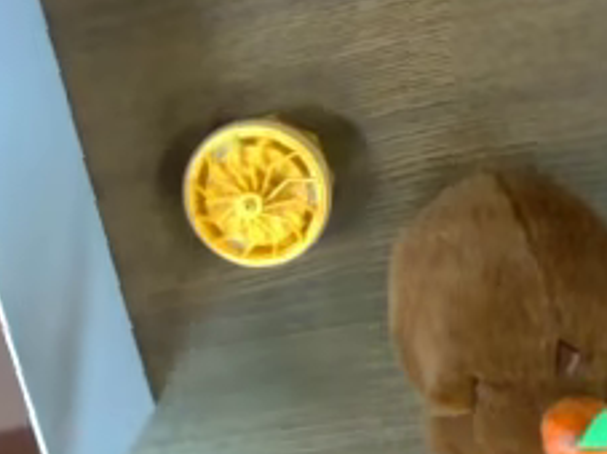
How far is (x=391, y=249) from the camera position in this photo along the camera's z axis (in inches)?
12.82

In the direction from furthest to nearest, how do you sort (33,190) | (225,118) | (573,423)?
(225,118) > (33,190) > (573,423)

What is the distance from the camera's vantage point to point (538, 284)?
0.24 metres

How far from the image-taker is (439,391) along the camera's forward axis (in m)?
0.24

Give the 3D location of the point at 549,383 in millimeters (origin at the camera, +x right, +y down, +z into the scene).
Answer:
(63, 40, 220)

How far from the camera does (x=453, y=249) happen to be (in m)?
0.26

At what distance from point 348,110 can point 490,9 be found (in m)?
0.06

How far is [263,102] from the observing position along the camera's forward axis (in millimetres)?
318

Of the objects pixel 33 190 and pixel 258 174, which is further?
pixel 258 174

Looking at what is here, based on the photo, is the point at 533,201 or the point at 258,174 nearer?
the point at 533,201

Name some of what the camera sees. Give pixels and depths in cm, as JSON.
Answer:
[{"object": "brown plush", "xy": [536, 351], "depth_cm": 22.5}, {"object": "yellow disc", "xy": [255, 190], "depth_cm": 30.2}]

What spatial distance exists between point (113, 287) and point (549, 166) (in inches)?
6.64

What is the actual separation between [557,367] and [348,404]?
0.442 ft

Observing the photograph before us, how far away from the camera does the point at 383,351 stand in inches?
13.22

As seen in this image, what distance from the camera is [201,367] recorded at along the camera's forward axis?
34.5 cm

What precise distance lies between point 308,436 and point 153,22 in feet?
0.56

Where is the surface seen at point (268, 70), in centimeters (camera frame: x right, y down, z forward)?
(-1.2, -5.7, 31.5)

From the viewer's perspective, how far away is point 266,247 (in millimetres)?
307
